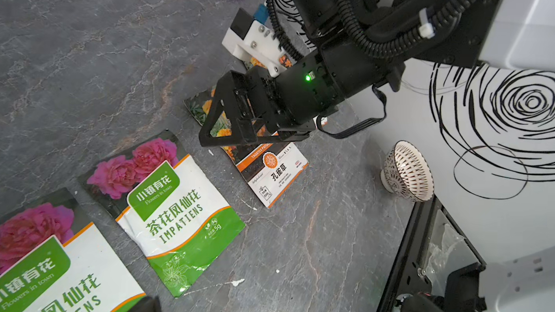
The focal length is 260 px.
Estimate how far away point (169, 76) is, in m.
0.353
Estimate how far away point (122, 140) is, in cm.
29.1
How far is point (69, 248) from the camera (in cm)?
22.8
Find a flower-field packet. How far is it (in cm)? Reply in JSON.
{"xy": [19, 293], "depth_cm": 20.0}
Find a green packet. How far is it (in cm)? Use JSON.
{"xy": [150, 185], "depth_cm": 28.3}
